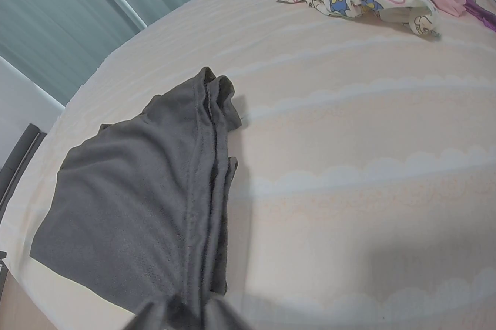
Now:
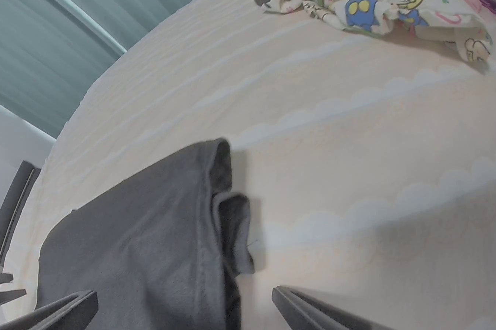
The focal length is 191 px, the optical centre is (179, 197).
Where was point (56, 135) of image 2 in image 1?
[66, 101]
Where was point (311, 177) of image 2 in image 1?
[287, 81]
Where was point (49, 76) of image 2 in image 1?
[68, 43]
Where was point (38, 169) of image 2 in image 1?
[44, 132]
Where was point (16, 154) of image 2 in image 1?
[24, 116]
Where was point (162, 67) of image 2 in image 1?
[187, 35]
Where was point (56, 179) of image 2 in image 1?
[74, 125]
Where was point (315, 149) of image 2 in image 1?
[291, 70]
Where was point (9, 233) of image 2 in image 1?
[8, 192]
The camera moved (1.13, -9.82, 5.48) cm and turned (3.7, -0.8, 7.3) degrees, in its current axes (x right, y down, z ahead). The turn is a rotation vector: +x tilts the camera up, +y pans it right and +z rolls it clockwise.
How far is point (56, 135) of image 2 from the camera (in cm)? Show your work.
Same point in image 1: (66, 101)
Lens distortion: too large to triangulate
Estimated depth ≈ 212.0 cm
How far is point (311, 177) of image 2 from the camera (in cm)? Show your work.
Same point in image 1: (287, 81)
Lens distortion: too large to triangulate
Estimated depth ≈ 9.8 cm
